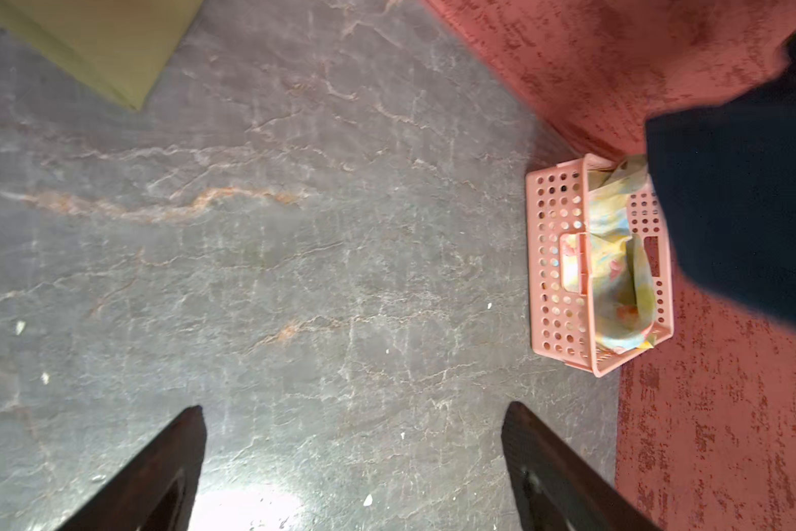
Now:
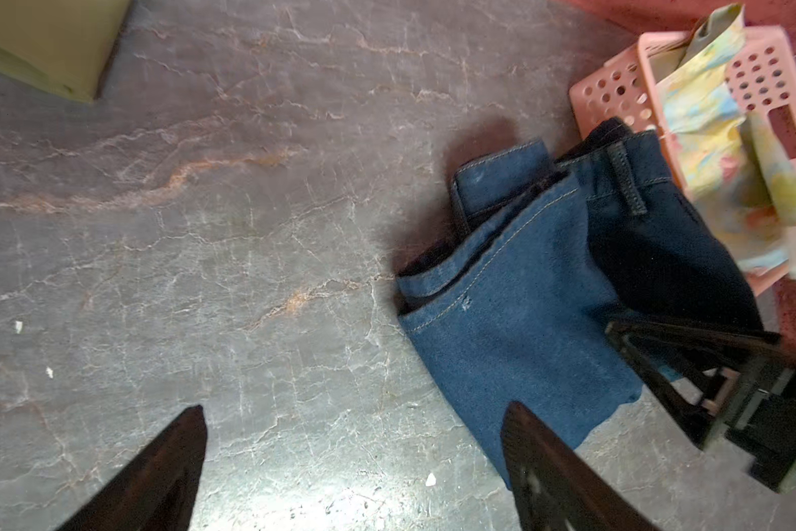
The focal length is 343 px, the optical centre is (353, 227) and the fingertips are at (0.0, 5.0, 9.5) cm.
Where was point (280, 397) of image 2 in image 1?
[259, 420]
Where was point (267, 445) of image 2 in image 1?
[241, 463]
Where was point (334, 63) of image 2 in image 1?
[354, 120]
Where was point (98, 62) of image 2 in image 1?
[155, 75]
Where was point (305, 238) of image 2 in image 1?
[304, 275]
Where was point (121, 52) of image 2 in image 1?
[171, 66]
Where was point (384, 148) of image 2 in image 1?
[381, 205]
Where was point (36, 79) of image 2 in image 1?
[82, 72]
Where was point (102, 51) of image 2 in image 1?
[159, 66]
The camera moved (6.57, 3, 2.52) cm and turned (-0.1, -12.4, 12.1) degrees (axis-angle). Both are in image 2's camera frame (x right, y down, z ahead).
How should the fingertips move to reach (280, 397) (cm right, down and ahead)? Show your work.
In image 1: (259, 420)
Lens distortion: small
With the camera's turn undone = (259, 420) rotated by (0.1, 12.4, -12.1) degrees = (376, 422)
Shift in x = 376 − 280 = 96 px
Pixels from centre = 376 − 353 = 23 px
Depth = (focal length × move right − pixels from centre × move ahead) ÷ shift = (343 × 6.57 − 23 × 2.52) ÷ 96 = (2253.51 − 57.96) ÷ 96 = 2195.55 ÷ 96 = 22.9 cm
Right of the camera ≈ -4.9 cm
Down from the camera ≈ 10.6 cm
Offset = (right, down, depth) − fingertips = (-4.9, 10.6, 22.9) − (0.0, 5.0, 9.5) = (-4.9, 5.6, 13.4) cm
If I closed now, would that point be between the fingertips? no
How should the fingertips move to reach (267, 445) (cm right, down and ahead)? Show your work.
In image 1: (241, 463)
Lens distortion: small
With the camera's turn undone = (241, 463) rotated by (0.1, 12.4, -12.1) degrees = (368, 465)
Shift in x = 368 − 267 = 101 px
Pixels from centre = 368 − 353 = 15 px
Depth = (focal length × move right − pixels from centre × move ahead) ÷ shift = (343 × 6.57 − 15 × 2.52) ÷ 101 = (2253.51 − 37.8) ÷ 101 = 2215.71 ÷ 101 = 21.9 cm
Right of the camera ≈ -5.5 cm
Down from the camera ≈ 13.1 cm
Offset = (right, down, depth) − fingertips = (-5.5, 13.1, 21.9) − (0.0, 5.0, 9.5) = (-5.5, 8.1, 12.4) cm
If I closed now, would that point be between the fingertips? no
